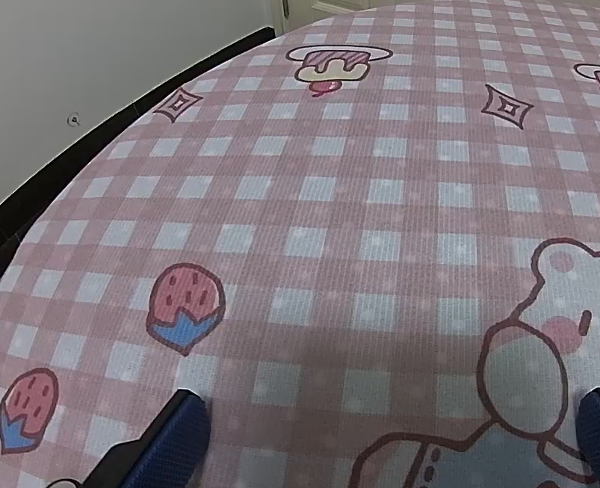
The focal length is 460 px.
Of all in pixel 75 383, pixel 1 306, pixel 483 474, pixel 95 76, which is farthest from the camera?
pixel 95 76

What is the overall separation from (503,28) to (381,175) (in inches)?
5.96

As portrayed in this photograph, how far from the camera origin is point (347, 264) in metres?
0.139

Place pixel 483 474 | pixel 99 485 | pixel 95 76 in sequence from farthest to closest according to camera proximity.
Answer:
pixel 95 76, pixel 483 474, pixel 99 485

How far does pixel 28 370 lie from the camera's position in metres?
0.132

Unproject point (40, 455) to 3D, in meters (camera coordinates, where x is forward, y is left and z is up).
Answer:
(0.113, 0.081, -0.060)

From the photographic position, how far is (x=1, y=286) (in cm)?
15.8

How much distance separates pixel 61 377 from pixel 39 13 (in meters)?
1.283

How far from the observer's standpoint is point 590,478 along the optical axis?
8.6cm

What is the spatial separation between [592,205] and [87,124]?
4.763 ft

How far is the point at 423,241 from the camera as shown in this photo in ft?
0.460

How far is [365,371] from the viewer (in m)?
0.117

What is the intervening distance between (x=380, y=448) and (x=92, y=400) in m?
0.084

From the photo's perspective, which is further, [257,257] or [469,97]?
[469,97]

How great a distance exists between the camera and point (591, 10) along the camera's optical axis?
0.248 meters

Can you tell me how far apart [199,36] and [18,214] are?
0.808 m

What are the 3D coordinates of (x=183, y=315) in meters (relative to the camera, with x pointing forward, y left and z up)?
(0.137, 0.036, -0.021)

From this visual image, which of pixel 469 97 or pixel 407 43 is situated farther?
pixel 407 43

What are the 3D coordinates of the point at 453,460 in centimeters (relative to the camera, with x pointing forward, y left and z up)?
(9.7, -3.5, -5.2)

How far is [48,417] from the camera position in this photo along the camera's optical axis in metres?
0.121

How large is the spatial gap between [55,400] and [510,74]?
23.1 cm

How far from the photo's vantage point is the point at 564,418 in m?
0.097
